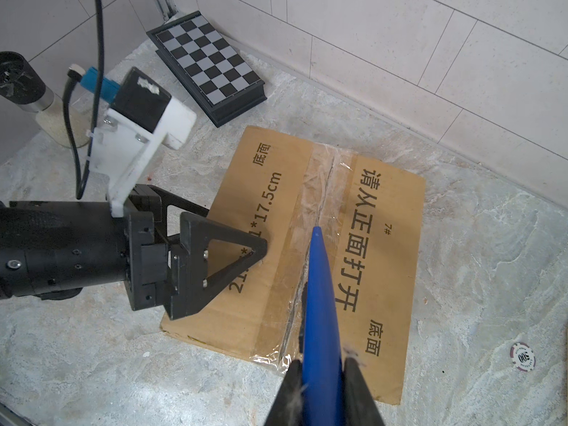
Planning a pinch grasp: is the black-and-white checkered board case narrower than the 31 cm finger gap?
A. No B. Yes
-> B
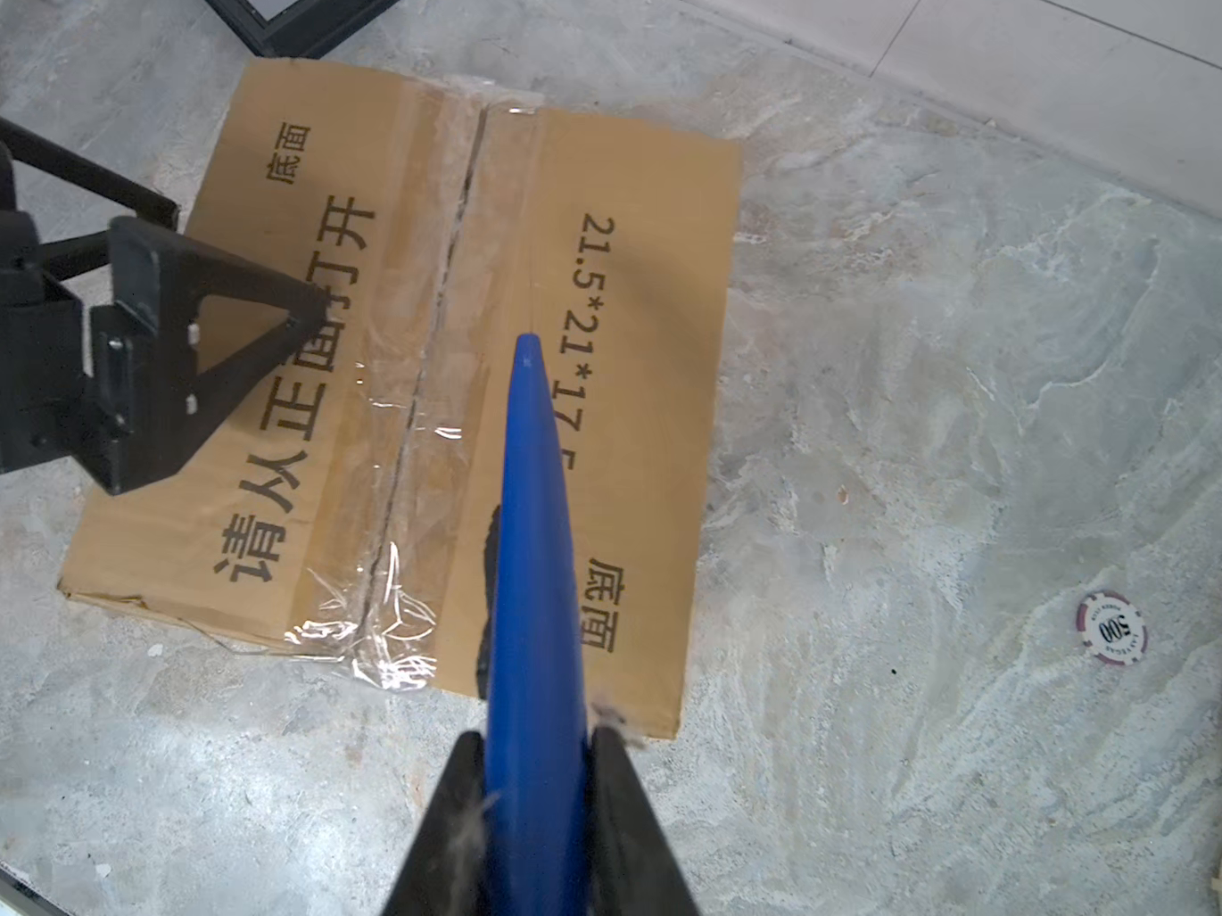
Planning a pinch grasp: is the small poker chip narrower than the 2 cm finger gap?
A. No B. Yes
-> A
